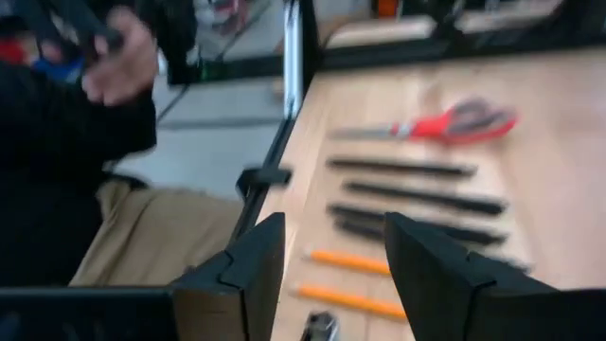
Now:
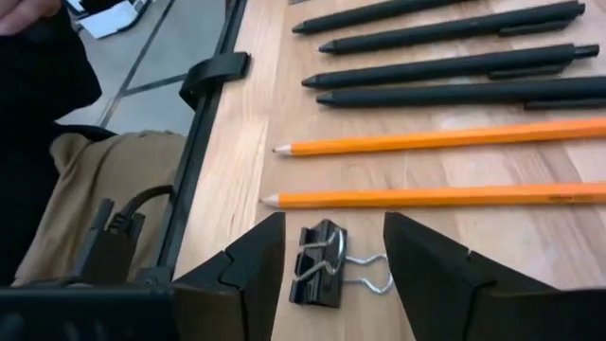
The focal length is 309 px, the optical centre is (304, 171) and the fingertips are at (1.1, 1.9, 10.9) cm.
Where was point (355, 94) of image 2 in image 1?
[360, 223]
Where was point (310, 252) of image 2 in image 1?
[312, 331]
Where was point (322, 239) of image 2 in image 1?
[322, 324]
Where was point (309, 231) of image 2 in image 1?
[314, 316]
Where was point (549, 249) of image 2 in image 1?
out of view
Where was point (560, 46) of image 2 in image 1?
[486, 230]
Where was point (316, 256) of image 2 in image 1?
[317, 335]
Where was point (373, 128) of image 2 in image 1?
[367, 252]
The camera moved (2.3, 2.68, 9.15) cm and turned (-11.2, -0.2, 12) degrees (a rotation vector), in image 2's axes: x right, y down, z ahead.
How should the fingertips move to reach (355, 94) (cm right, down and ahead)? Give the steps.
Match in image 1: (360, 223)
Lens distortion: small
With the camera's turn undone = (360, 223) rotated by (11.2, 0.2, -12) degrees = (364, 150)
Parallax in y = 150 - 94 = 56 px
Pixels from centre = 150 - 171 = -21 px
Depth = (focal length * move down - pixels from centre * move ahead) / parallax = (309 * 2.68 - (-21) * 9.15) / 56 = (828.12 - (-192.15)) / 56 = 1020.27 / 56 = 18.2 cm
Right of the camera = (x - centre x) * depth / focal length = (355 - 304) * 18.2 / 309 = 3.0 cm
Down from the camera = (y - centre y) * depth / focal length = (94 - 171) * 18.2 / 309 = -4.5 cm
Offset = (right, down, depth) - fingertips = (3.0, -4.5, 18.2) - (1.1, 1.9, 10.9) = (1.9, -6.4, 7.3) cm
If I closed now, would that point be between the fingertips? no
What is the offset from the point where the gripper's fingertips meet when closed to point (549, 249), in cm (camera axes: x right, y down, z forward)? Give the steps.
Match in image 1: out of view, so can't triangulate
Estimated depth ≈ 11.0 cm
Right of the camera ≈ 8.9 cm
Down from the camera ≈ 2.8 cm
Offset = (right, down, depth) - fingertips = (8.9, 2.8, 11.0) - (1.1, 1.9, 10.9) = (7.8, 0.9, 0.1) cm
If I closed now, would that point be between the fingertips? no
